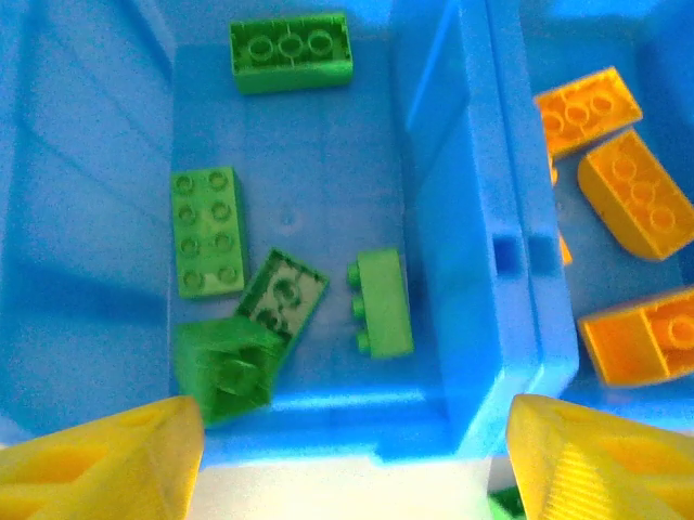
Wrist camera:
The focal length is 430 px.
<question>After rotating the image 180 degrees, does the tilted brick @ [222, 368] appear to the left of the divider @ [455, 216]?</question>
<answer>no</answer>
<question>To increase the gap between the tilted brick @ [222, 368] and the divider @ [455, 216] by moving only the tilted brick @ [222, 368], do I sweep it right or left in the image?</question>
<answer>left</answer>
